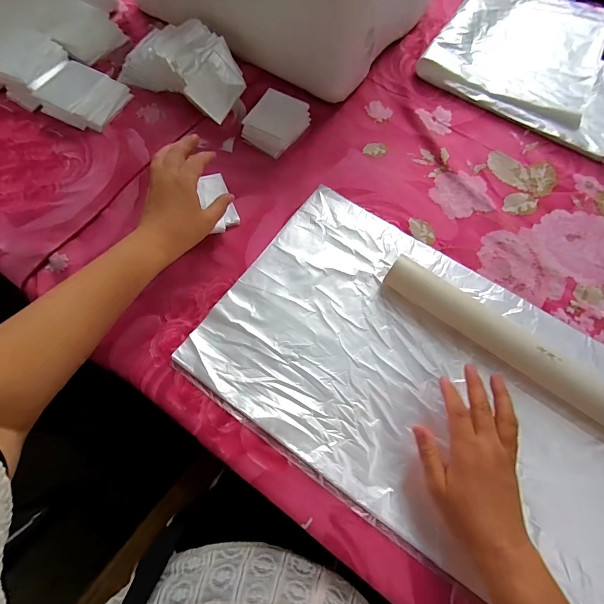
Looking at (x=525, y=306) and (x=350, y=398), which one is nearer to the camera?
(x=350, y=398)

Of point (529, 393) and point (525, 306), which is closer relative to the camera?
point (529, 393)

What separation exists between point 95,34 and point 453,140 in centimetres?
57.6

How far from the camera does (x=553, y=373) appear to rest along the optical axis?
1.104 feet

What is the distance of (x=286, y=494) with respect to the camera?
1.088 feet

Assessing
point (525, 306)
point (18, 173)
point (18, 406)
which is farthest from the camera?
point (18, 173)

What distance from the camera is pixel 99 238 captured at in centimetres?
43.0

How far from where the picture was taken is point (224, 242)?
42.3cm

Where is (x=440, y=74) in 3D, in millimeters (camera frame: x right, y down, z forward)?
(212, -349, 510)

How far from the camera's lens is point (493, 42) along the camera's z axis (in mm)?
527

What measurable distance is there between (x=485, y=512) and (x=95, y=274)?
14.80 inches

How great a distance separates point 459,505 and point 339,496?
108 mm

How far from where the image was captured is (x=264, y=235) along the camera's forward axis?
426mm

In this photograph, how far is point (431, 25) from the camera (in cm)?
56.2

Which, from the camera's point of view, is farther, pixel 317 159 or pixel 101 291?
pixel 317 159

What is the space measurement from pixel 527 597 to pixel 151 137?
2.100 feet

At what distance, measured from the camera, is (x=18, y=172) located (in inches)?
18.30

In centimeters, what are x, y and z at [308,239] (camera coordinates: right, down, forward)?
(0.8, -7.9, 42.4)

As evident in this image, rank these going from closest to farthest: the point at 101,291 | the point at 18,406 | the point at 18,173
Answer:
the point at 18,406
the point at 101,291
the point at 18,173

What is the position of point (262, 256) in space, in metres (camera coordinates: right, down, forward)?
(-0.049, -0.057, 0.417)

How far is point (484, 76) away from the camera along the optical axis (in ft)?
1.659

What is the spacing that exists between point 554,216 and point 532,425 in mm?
277

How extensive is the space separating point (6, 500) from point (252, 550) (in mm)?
240
